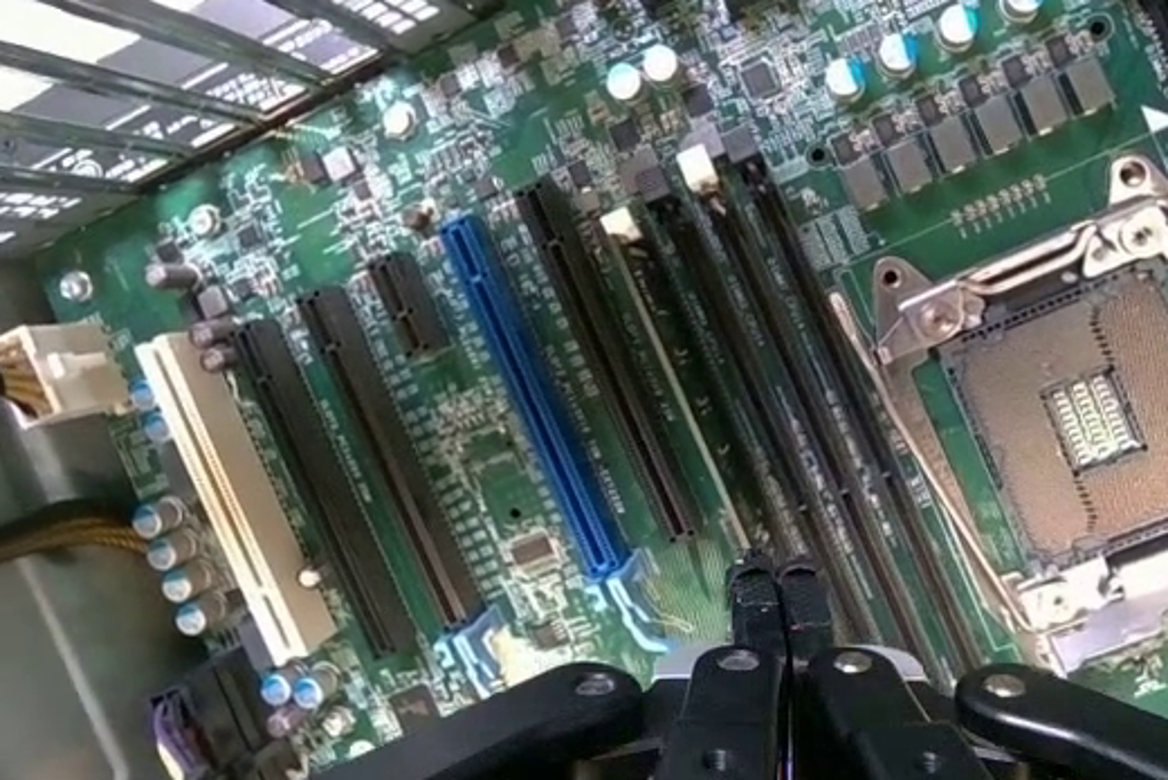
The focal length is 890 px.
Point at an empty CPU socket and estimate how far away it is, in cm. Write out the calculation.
Position in the image: (1101, 423)
Opposite edges: (1044, 299), (1144, 535)
Apparent span = √((1144 − 1044)² + (535 − 299)²) = 256 px
Physical span ≈ 5.7 cm
Depth = focal length × physical span ÷ apparent span = 890 × 5.7 ÷ 256 = 19.8 cm
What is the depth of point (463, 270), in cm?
20.7
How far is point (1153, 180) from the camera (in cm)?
19.0
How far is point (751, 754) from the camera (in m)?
0.087
